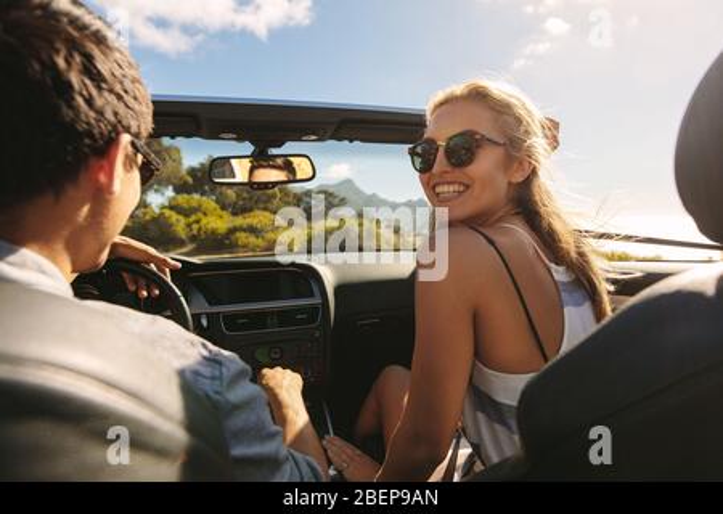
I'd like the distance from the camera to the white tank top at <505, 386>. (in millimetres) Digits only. 1306
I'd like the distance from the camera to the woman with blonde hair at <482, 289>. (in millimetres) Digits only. 1249
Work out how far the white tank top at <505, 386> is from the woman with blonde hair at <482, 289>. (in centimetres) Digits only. 16.2
